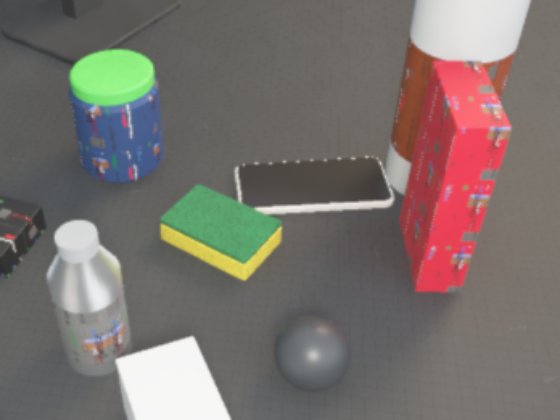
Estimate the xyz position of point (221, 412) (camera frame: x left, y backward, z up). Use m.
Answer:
(0.039, -0.476, -0.133)

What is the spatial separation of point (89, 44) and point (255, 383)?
0.557 metres

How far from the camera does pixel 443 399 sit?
571mm

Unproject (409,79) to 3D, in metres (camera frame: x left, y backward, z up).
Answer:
(-0.113, -0.676, 0.116)

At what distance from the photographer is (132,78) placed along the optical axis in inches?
27.01

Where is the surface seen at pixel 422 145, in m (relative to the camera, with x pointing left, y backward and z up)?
(-0.116, -0.633, 0.053)

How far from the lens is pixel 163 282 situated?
2.106ft

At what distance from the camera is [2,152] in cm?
77.2

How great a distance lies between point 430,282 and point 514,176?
0.632ft

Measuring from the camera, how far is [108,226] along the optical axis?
0.692 meters

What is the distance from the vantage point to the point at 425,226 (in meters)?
0.619

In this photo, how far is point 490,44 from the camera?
623 mm

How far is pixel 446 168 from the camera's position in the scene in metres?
0.560

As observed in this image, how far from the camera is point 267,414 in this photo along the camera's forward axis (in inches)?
21.65
